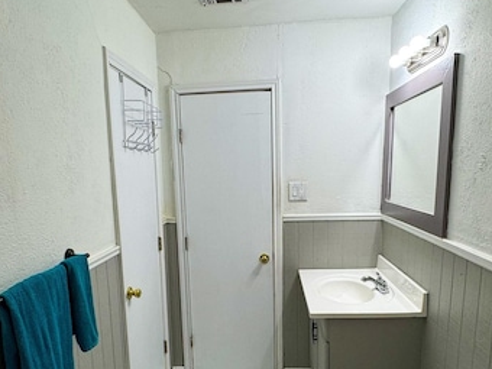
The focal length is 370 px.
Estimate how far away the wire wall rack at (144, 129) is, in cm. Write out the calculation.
Opposite edges: (142, 99), (142, 152)
Physical size ≈ 29.6 cm
Apparent size = 152 − 99 = 53 px
Depth = focal length × physical size / apparent size = 370 × 29.6 / 53 = 206.6 cm
